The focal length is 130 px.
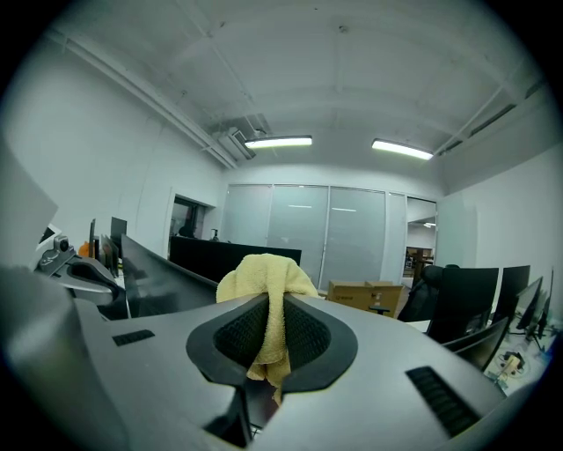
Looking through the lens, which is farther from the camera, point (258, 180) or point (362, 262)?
point (258, 180)

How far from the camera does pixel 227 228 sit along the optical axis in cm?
305.2

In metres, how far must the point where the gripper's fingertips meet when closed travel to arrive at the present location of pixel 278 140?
2.430

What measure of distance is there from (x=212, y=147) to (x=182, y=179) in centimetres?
84.8

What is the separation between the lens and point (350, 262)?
92.53 inches

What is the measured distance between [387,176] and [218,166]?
3914mm

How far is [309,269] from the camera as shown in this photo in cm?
252.8

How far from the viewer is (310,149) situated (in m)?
2.711

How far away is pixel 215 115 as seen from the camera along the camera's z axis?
6.970 ft

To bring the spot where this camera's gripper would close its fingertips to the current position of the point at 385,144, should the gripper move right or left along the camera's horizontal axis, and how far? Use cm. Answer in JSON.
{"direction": "right", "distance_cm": 166.0}

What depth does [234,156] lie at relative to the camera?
9.686 feet

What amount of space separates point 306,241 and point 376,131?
285.0cm

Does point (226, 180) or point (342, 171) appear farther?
point (226, 180)

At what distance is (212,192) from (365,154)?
11.832 ft

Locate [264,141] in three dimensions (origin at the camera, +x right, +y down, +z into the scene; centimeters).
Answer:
(-26.9, -146.4, 207.4)

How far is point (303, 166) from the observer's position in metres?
2.734

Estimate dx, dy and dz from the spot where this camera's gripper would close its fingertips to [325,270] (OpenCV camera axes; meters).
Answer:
(0.886, 0.822, 2.342)

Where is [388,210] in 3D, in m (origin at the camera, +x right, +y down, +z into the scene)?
(2.177, -0.301, 2.236)

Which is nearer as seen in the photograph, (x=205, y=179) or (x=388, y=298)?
(x=388, y=298)

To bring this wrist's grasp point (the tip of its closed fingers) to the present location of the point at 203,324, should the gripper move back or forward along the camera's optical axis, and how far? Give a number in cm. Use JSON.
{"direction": "back", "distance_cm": 4.2}

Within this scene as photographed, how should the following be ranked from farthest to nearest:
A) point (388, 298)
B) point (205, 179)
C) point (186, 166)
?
1. point (205, 179)
2. point (186, 166)
3. point (388, 298)

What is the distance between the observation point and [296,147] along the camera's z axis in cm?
279.8

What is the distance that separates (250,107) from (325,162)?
186.0 centimetres

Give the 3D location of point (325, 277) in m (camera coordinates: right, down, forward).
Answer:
(0.881, 0.998, 2.436)

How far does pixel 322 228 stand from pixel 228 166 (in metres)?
2.621

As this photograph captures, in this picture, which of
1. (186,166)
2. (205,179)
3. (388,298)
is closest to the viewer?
(388,298)

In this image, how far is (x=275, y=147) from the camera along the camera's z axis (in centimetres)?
291.9
